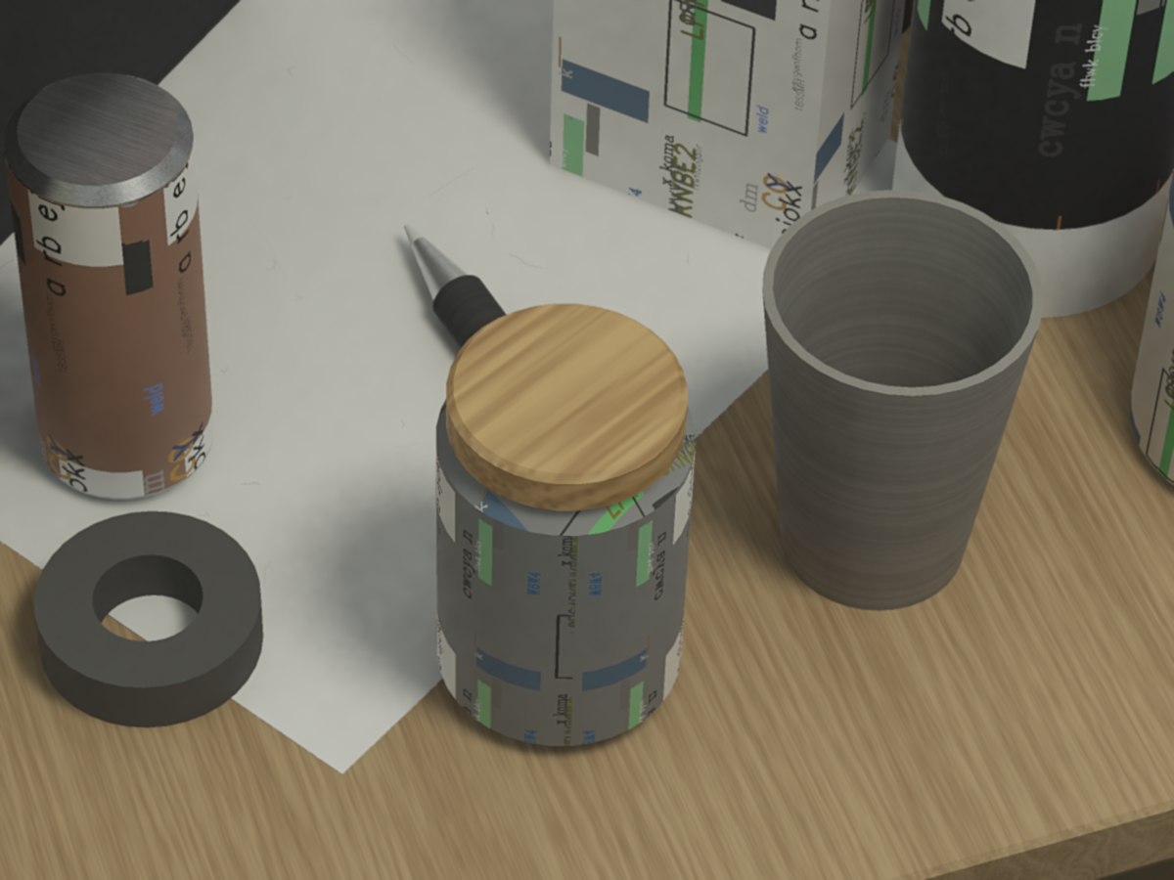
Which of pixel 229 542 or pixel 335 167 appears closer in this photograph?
pixel 229 542

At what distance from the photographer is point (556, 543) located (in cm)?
108.3

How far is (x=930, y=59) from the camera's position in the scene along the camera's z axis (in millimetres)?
1223

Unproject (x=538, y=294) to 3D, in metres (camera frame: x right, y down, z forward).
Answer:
(-0.015, -0.046, 1.275)

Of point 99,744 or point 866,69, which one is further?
point 866,69

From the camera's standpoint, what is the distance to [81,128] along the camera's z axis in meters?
1.130

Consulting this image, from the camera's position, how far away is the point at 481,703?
45.25 inches

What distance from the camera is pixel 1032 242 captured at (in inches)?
49.14

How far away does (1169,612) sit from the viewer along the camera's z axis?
47.15 inches

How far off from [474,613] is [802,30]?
0.218m

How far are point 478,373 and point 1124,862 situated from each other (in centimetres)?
24.4

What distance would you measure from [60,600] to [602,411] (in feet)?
0.606

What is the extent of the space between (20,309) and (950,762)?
33.0 centimetres

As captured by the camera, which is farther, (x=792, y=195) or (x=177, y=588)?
(x=792, y=195)

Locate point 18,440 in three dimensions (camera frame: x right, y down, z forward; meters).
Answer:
(-0.173, 0.000, 1.230)

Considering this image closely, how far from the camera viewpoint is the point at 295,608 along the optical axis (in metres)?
1.190

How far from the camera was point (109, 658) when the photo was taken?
1152 mm

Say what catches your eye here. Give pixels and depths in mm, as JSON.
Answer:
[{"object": "cup", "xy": [880, 447], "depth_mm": 1126}]
